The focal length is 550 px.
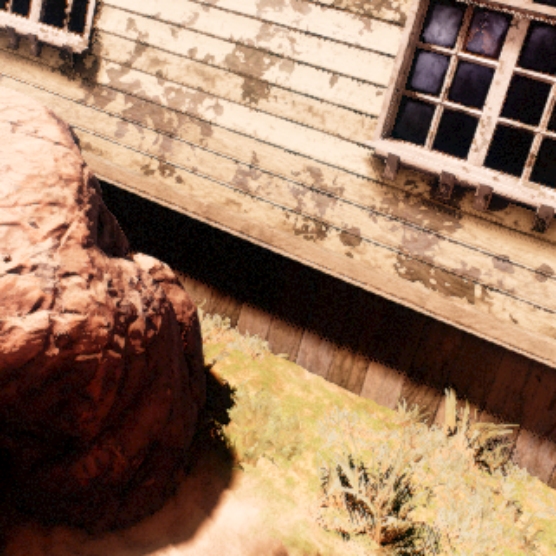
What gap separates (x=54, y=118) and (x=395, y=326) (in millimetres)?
2607

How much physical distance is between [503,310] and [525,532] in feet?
4.12

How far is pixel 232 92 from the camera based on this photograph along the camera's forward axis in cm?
413

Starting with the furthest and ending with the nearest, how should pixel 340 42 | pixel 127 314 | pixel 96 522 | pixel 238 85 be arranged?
1. pixel 238 85
2. pixel 340 42
3. pixel 96 522
4. pixel 127 314

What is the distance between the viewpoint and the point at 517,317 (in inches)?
141

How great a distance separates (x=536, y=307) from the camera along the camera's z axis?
3.51 m

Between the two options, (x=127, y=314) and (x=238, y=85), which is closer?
(x=127, y=314)

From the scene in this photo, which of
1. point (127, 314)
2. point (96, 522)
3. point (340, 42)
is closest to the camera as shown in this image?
point (127, 314)

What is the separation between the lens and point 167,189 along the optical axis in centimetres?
451

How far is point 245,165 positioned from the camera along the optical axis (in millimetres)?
4256

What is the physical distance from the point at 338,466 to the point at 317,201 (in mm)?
1735

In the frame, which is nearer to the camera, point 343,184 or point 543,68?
point 343,184

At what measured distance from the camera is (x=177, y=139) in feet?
14.7

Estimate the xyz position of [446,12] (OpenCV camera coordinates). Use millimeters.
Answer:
(1128, -1787, 3378)

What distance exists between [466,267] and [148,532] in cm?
231

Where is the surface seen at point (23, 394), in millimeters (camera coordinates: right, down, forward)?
(-981, 424, 2525)

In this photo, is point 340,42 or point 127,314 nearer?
point 127,314

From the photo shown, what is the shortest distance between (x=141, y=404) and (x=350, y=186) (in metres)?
1.93

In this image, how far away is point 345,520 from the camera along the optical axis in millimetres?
3347

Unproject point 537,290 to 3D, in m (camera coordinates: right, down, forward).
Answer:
(1.69, 0.08, 3.46)

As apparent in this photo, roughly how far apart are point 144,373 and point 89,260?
23.4 inches

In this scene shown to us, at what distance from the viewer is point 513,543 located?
335cm

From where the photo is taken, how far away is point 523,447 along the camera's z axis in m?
3.91
